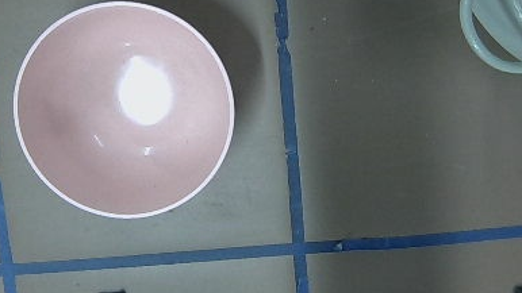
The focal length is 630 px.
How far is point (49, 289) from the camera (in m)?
0.52
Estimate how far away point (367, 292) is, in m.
0.51
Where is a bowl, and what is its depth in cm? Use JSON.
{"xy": [123, 96], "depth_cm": 48.4}
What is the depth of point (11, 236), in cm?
51.1
